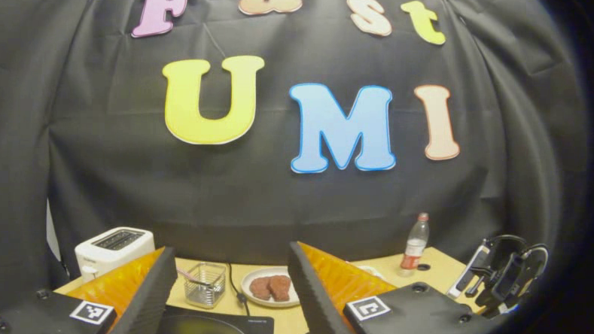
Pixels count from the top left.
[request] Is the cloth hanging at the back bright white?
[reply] No, the cloth is dark, close to black.
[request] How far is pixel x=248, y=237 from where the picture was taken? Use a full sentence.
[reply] Looking through the camera, pixel x=248, y=237 is about 0.738 m away.
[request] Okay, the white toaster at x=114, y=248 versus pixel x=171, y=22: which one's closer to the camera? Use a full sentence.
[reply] The white toaster at x=114, y=248 and pixel x=171, y=22 differ in depth, and the closer of them is the white toaster at x=114, y=248.
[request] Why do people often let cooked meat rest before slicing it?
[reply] Resting helps the meat hold on to its juices when it is cut.
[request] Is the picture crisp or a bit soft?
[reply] It is a bit soft, with fine details looking slightly blurry.
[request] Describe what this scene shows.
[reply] A gripper with two orange fingers reaches toward a light wooden table holding several kitchen items, including a plate of brownish-red patties. Behind the table hangs a dark cloth decorated with big colorful letters.
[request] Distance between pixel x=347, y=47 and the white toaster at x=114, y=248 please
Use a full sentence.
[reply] A string stretched from pixel x=347, y=47 to the white toaster at x=114, y=248 would measure 1.037 m.
